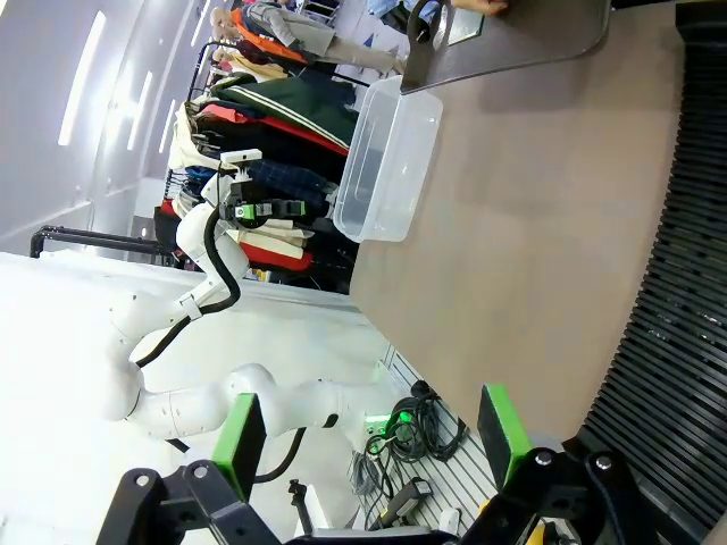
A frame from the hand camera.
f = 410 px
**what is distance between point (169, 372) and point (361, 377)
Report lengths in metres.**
0.987

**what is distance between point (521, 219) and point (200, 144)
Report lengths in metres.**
1.589

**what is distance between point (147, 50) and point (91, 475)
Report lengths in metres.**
4.230

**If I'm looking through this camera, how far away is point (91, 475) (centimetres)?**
175.7

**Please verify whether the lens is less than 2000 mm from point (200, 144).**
Yes.

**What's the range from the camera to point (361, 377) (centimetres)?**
213.6

